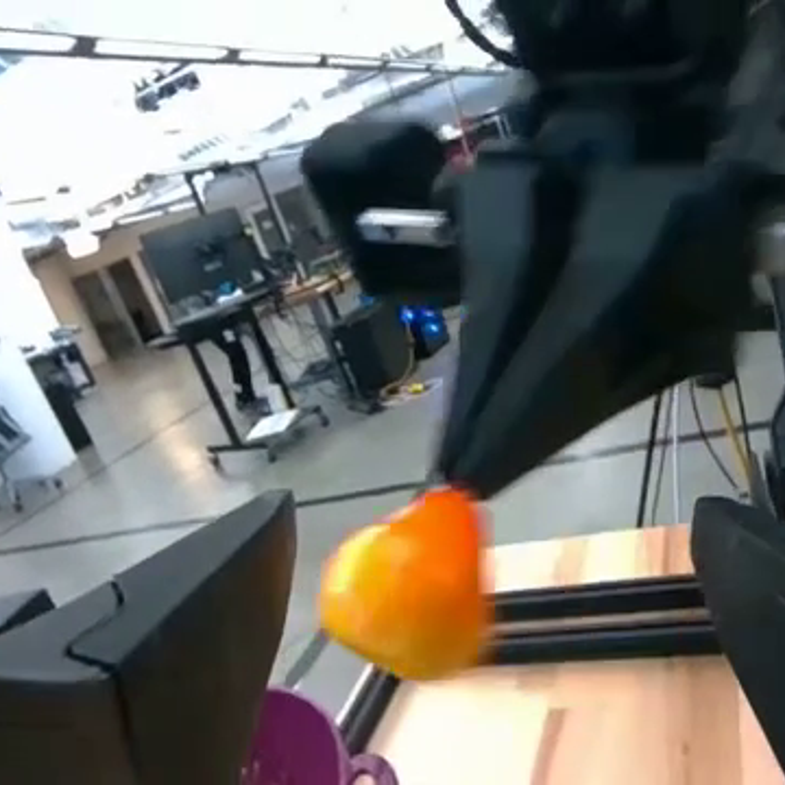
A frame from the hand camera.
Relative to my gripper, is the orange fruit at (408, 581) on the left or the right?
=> left
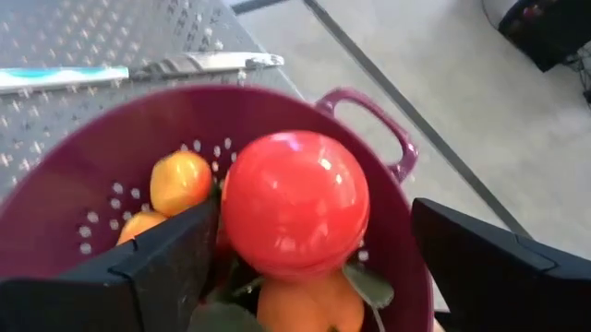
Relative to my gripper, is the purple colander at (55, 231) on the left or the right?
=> left
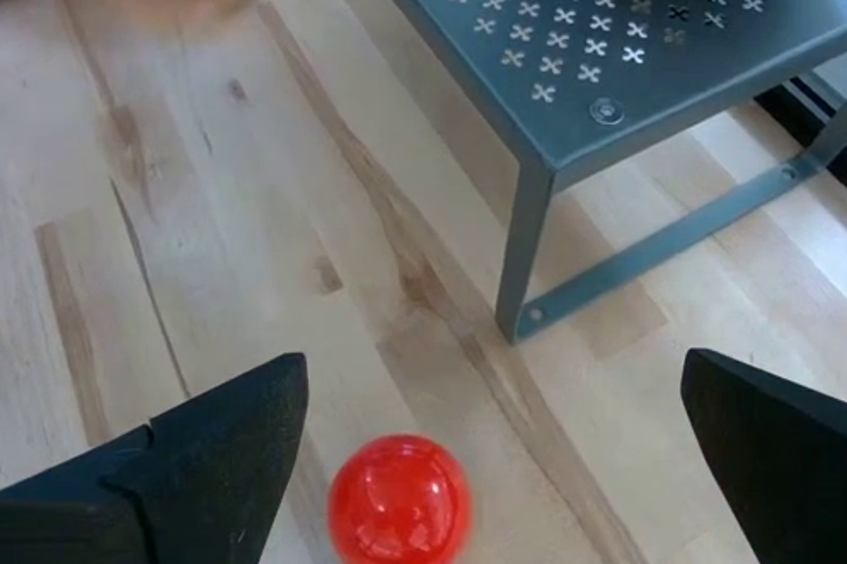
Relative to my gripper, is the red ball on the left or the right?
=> left
